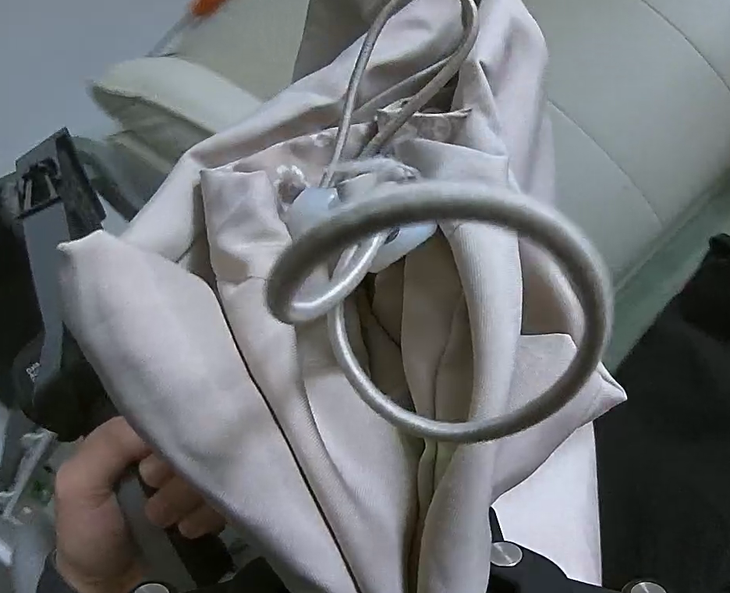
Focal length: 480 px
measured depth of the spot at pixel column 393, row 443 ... 8.0 cm
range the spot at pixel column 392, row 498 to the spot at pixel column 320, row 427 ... 1.7 cm
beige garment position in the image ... column 250, row 314
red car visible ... No
